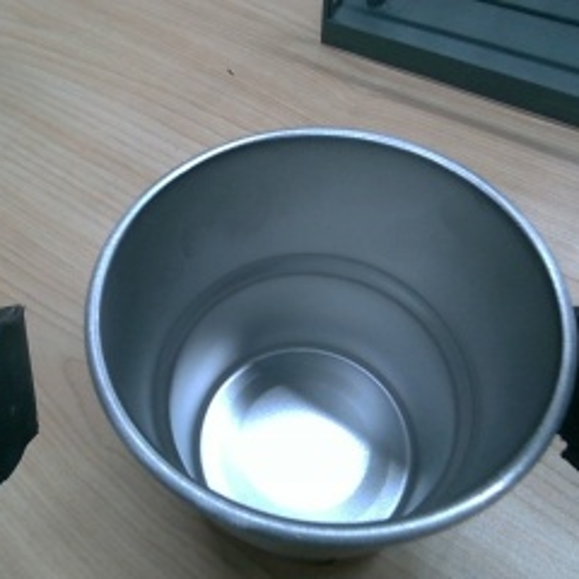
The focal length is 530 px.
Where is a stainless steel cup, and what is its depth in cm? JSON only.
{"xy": [334, 329], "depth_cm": 15.5}
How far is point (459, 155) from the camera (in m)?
0.22
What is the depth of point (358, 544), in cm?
6.7
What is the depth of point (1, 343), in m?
0.08
